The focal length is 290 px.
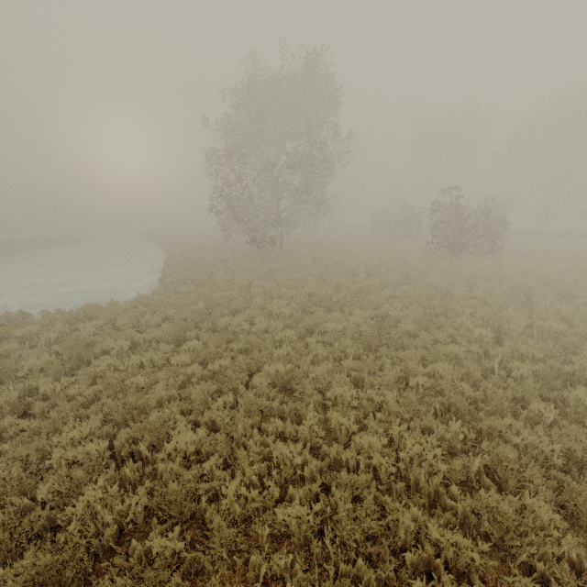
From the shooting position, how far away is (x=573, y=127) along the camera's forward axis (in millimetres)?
29156

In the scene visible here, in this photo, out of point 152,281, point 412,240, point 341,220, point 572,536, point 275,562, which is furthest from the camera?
point 341,220

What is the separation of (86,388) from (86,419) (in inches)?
66.4

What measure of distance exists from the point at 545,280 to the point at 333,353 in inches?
487

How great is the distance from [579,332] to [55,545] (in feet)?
41.6

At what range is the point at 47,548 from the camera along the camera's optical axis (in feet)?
11.8

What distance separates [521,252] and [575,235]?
7.40 m

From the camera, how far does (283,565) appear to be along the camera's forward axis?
12.1 ft

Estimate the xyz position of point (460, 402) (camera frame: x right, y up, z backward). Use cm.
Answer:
(343, -222, -601)

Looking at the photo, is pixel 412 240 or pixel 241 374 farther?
pixel 412 240

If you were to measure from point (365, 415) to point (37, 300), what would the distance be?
18388 mm

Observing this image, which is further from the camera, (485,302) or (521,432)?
(485,302)

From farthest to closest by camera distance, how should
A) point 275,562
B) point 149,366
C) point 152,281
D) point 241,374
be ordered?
point 152,281 → point 149,366 → point 241,374 → point 275,562

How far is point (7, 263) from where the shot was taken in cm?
2816

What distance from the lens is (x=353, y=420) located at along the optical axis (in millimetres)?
5586

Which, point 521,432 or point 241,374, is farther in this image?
point 241,374

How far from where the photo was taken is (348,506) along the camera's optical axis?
12.5 ft

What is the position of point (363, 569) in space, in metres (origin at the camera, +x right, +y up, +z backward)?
(0.81, -3.19, -3.40)

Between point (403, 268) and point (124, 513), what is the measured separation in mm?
16755

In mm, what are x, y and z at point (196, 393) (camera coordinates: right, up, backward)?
(-2046, -2124, -6207)

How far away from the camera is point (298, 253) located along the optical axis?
23.1 m
